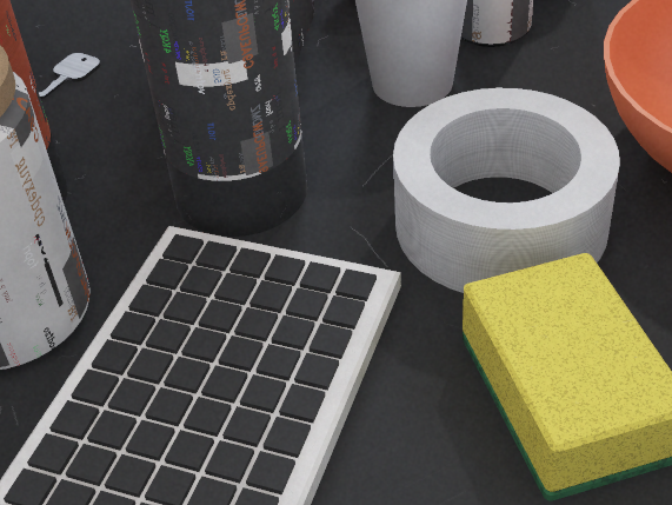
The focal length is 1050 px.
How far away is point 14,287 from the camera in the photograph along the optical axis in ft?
1.573

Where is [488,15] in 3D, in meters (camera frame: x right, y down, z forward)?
(0.097, -0.151, 0.669)

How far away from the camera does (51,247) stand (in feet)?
1.602

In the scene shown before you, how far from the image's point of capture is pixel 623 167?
1.951ft

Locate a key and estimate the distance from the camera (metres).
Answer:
(72, 71), 0.695 metres

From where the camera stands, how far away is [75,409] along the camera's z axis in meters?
0.474

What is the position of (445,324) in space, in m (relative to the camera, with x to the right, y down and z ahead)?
(0.054, 0.035, 0.519)

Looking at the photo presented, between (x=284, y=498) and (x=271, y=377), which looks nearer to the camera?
(x=284, y=498)

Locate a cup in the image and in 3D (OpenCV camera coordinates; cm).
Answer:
[411,19], at (4.3, -13.2, 59.5)

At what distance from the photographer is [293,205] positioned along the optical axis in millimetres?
580

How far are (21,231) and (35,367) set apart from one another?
8.3 centimetres

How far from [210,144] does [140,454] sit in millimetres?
162

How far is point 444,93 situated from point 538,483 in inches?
11.12

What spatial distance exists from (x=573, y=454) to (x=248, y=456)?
0.135 m

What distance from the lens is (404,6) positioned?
1.930ft

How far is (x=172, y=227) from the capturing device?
22.11 inches

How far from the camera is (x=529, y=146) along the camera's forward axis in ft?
1.885
